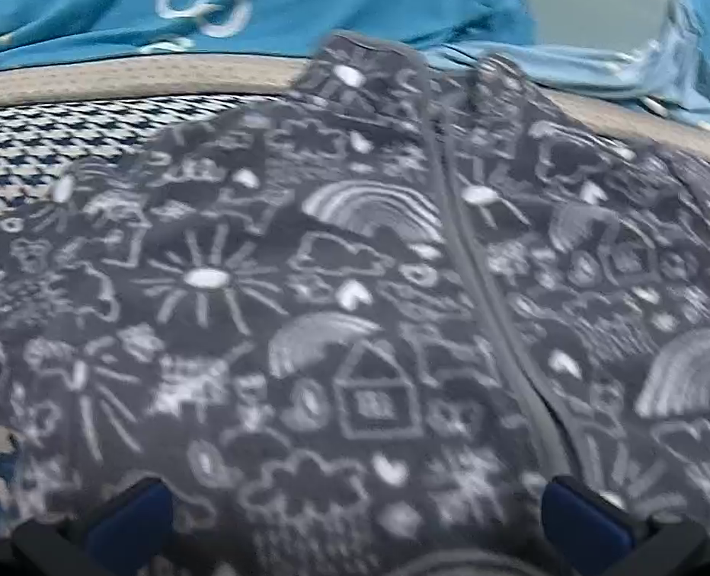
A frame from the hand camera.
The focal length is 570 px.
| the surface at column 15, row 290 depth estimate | 0.20 metres |
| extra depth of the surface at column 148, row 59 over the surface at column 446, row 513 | 0.23 metres |
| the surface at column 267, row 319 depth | 0.21 metres |
